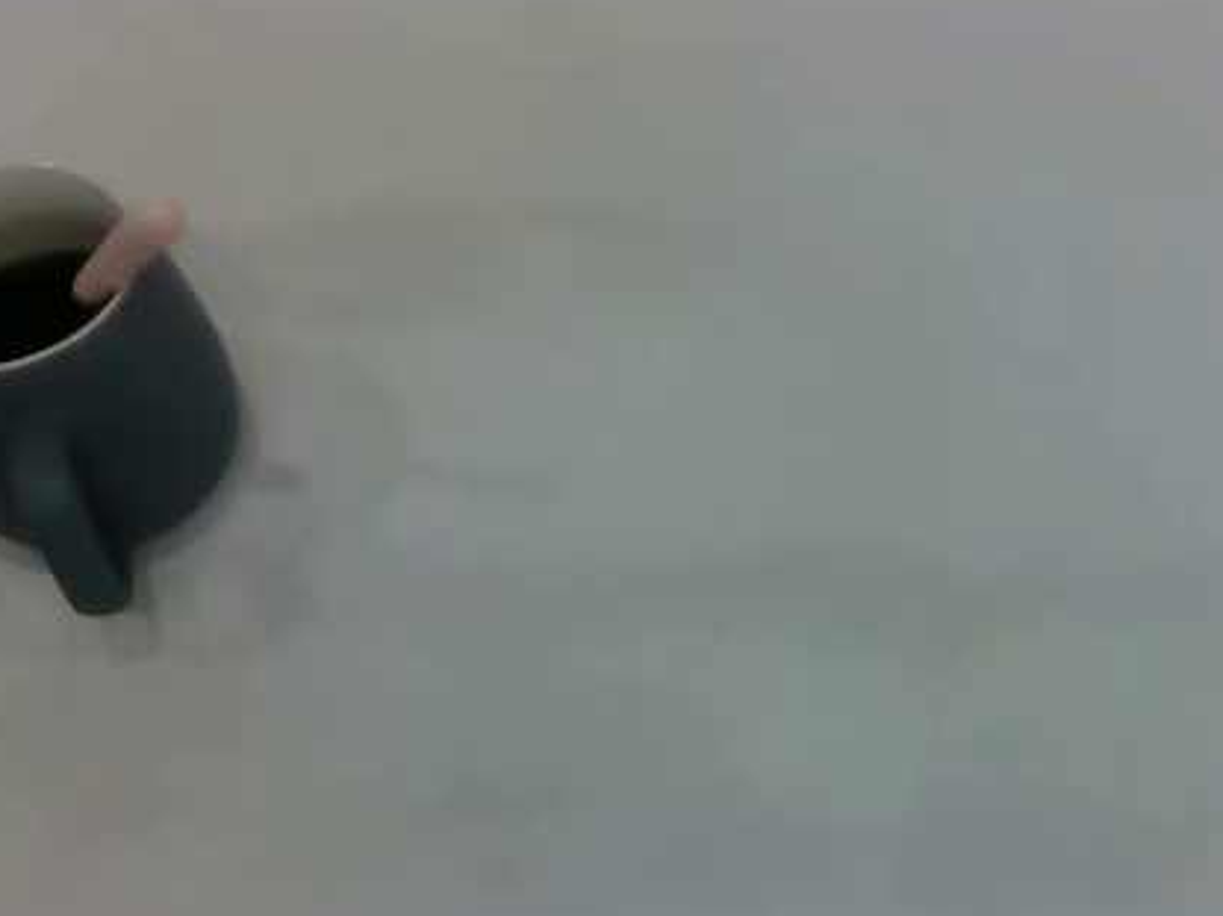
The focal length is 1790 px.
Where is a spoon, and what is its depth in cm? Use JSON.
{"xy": [128, 248], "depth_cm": 50.6}
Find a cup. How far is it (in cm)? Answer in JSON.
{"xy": [122, 404], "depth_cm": 52.0}
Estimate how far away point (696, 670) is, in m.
0.541
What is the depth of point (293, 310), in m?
0.607
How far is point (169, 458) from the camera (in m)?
0.547
